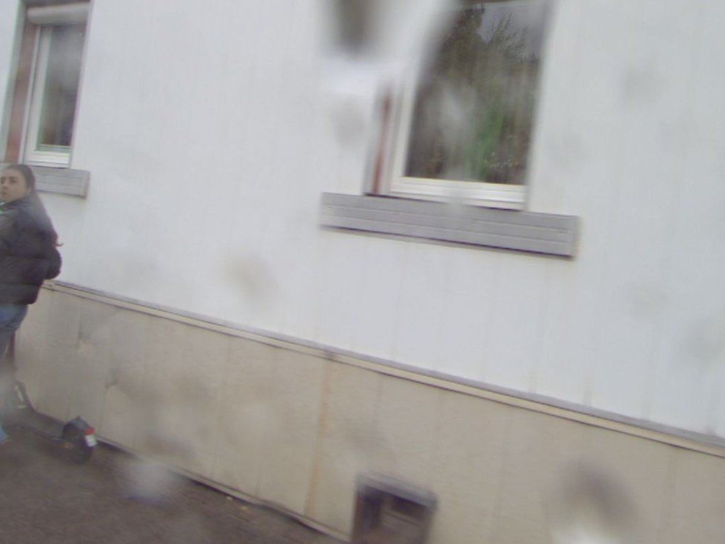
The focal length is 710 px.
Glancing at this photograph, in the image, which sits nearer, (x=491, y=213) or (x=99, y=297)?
(x=491, y=213)

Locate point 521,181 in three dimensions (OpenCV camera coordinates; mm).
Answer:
(802, -439, 3576)

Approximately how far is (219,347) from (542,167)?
2098mm

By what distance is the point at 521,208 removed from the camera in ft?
11.5

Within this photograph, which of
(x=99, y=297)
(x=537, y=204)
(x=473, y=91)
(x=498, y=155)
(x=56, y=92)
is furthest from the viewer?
(x=56, y=92)

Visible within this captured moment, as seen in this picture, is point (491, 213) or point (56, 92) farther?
point (56, 92)

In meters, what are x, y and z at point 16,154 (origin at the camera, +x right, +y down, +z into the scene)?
(-2.78, -0.92, 5.81)

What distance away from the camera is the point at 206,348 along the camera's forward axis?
13.9 ft

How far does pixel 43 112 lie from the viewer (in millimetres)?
5863

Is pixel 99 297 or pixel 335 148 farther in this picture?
pixel 99 297

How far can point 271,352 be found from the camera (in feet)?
13.0

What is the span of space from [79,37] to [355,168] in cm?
351

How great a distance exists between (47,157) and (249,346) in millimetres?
2743

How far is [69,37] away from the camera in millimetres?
6076

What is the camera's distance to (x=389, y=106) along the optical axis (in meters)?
3.85

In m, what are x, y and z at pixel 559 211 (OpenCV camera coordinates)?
(0.89, -0.26, 3.20)

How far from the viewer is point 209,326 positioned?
4316mm

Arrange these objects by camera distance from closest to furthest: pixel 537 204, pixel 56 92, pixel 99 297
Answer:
pixel 537 204, pixel 99 297, pixel 56 92

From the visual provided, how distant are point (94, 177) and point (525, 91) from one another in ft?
9.90

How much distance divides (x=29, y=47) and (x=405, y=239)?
12.9 ft

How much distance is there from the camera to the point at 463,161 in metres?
3.95

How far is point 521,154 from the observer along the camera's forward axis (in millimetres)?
3798

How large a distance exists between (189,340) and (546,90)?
2.50 metres
